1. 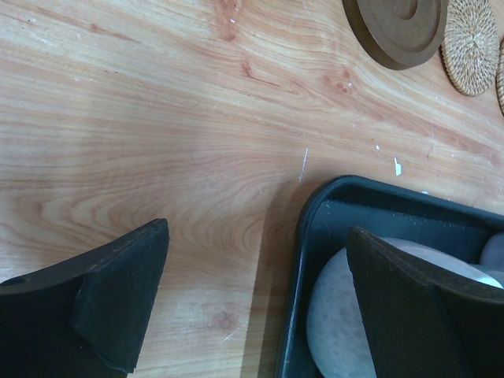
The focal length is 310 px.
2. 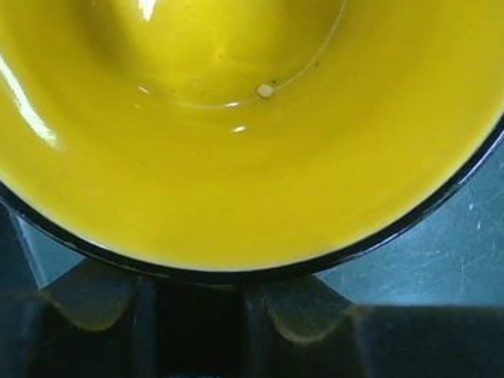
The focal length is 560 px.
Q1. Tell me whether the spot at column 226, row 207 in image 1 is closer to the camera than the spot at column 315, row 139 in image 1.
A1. Yes

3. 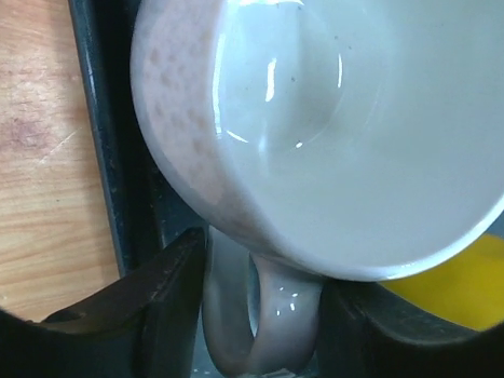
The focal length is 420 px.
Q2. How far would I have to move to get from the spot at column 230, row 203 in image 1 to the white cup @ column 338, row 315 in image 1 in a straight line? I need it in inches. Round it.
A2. Just about 3 inches.

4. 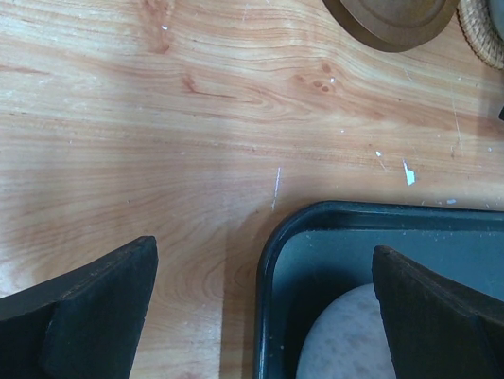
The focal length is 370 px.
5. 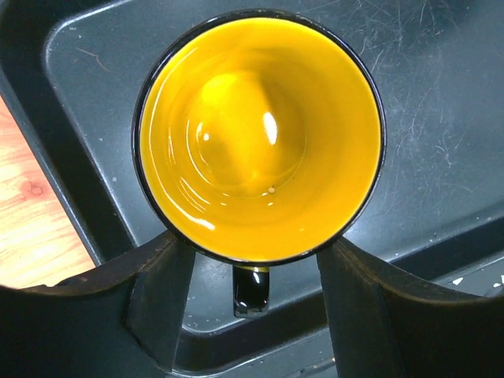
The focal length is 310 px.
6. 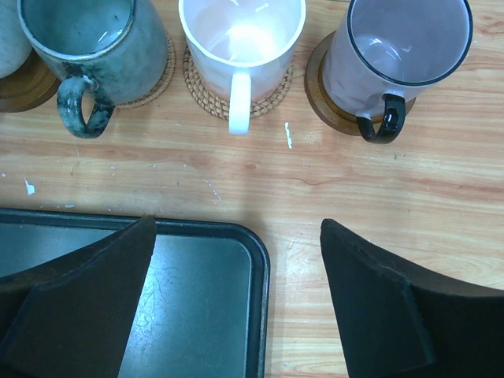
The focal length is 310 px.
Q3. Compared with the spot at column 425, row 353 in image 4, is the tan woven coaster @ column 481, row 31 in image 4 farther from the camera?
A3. Yes

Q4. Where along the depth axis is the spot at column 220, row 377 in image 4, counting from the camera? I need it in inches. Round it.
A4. Roughly 7 inches from the viewpoint.

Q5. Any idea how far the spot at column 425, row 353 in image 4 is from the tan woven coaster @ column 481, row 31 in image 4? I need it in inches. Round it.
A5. 9 inches or so.

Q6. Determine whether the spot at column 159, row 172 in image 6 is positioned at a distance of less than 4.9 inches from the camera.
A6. No

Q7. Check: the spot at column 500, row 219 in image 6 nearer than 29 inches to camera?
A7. Yes

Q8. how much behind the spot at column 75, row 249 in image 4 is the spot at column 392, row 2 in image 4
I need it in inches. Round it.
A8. My estimate is 2 inches.

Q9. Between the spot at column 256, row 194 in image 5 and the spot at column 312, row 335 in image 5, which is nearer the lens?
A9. I'd say the spot at column 256, row 194 in image 5.

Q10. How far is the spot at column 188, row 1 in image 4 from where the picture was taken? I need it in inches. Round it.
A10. About 7 inches from the camera.

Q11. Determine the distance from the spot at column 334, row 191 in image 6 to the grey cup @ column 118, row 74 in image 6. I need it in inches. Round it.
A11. That's roughly 8 inches.

